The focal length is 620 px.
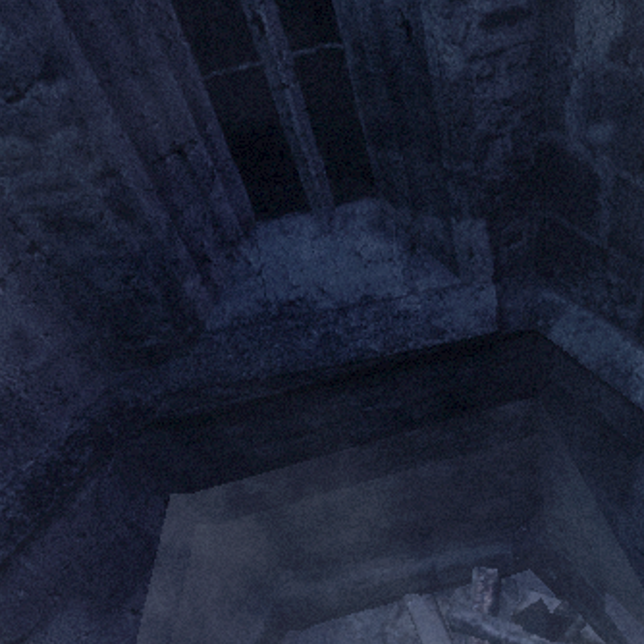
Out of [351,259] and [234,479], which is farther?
[234,479]

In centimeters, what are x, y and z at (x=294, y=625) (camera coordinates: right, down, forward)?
(-22, 228, 437)

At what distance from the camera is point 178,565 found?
3.62 m

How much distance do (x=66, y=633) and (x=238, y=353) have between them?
1.61m

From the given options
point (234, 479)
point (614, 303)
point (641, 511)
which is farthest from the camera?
point (234, 479)

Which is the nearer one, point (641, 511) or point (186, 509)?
point (641, 511)

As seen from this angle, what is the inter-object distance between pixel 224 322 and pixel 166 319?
276 millimetres

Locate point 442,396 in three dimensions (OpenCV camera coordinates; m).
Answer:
(0.65, 0.41, 3.24)

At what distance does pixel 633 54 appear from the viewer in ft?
6.69

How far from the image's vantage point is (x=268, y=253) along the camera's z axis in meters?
3.22

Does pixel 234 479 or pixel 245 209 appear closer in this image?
pixel 245 209

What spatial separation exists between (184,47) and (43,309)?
1.24 meters

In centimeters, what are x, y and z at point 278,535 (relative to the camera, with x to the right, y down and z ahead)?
(-27, 138, 386)

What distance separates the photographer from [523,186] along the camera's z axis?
8.93 ft

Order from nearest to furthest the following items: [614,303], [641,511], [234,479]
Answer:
[614,303]
[641,511]
[234,479]

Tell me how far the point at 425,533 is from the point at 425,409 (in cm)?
126

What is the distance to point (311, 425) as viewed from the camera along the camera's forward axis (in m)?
3.27

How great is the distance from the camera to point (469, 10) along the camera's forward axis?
7.72 feet

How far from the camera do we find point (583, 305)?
2714mm

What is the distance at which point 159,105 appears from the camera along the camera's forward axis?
9.18 feet

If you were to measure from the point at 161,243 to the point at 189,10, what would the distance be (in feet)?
2.95

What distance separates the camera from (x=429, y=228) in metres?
2.97

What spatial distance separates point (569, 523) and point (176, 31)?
329 centimetres
